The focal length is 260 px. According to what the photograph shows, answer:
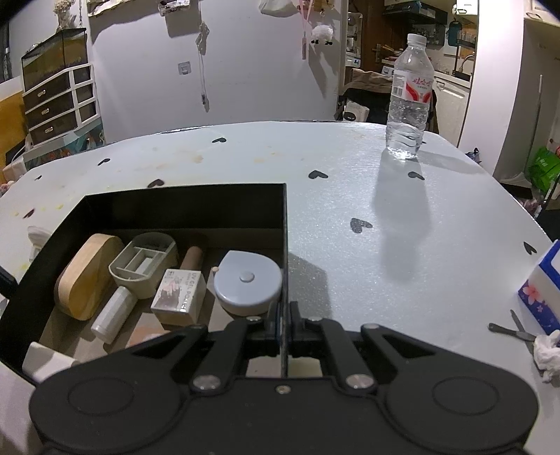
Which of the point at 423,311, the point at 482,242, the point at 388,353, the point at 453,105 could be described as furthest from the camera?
the point at 453,105

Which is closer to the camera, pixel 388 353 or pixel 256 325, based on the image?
pixel 388 353

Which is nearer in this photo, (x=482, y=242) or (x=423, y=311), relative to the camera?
(x=423, y=311)

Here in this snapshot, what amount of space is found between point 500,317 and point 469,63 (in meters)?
2.410

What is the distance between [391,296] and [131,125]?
4.197ft

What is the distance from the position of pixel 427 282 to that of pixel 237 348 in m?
0.197

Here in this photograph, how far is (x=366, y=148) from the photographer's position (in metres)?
0.426

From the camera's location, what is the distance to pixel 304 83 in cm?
95.6

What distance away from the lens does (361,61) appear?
250.3 cm

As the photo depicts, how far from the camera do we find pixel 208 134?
1.582 feet

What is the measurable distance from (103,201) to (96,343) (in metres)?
0.127

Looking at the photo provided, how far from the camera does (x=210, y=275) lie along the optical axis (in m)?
0.209

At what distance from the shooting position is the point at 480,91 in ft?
3.698

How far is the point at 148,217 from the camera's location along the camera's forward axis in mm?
212

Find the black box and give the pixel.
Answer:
[182, 206]

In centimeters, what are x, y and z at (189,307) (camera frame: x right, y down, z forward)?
(-6.5, 4.4, 16.4)

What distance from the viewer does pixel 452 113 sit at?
1493mm

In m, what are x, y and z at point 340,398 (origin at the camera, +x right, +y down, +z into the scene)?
(0.012, 0.034, 0.049)
